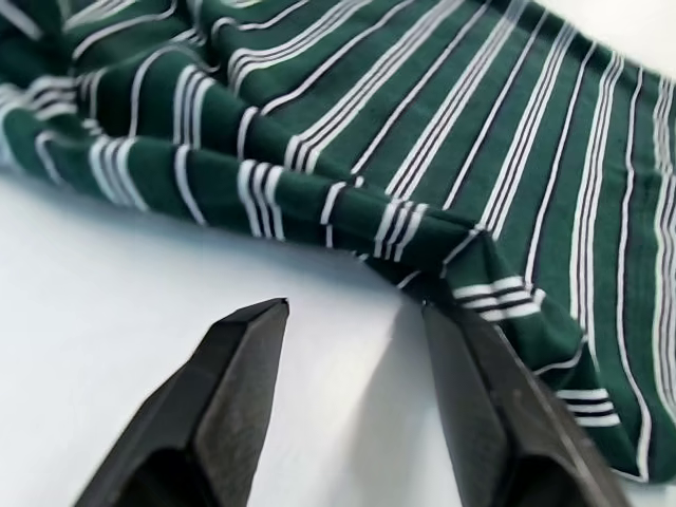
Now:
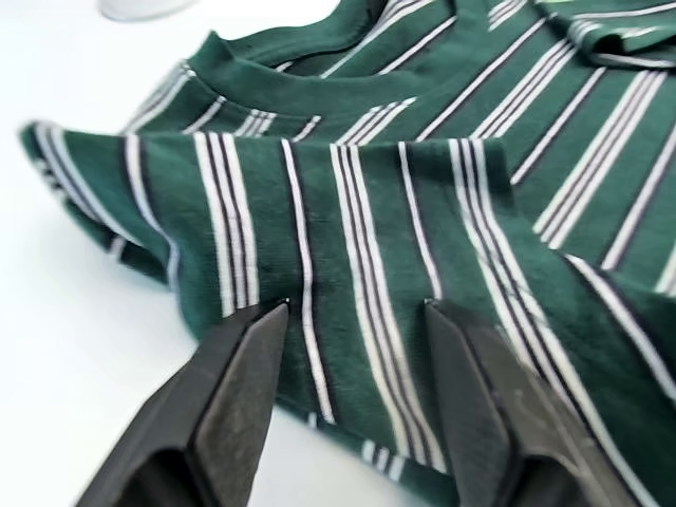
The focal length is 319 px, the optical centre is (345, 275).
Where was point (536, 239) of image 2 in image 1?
moved
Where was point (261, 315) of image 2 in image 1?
on the gripper
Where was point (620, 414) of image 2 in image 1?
moved
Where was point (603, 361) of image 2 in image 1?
moved
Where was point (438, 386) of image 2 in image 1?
on the gripper
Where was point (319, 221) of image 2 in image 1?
moved
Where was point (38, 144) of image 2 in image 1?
moved
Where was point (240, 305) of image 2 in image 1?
moved
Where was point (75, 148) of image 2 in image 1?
moved
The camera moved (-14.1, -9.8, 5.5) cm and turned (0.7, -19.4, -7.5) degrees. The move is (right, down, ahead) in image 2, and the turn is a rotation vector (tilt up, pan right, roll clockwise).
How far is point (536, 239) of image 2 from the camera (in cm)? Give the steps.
In image 1: it moved, so can't triangulate
Depth ≈ 11.5 cm
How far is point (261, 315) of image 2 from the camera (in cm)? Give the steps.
In image 1: it moves with the camera, so can't triangulate
Depth ≈ 8.0 cm
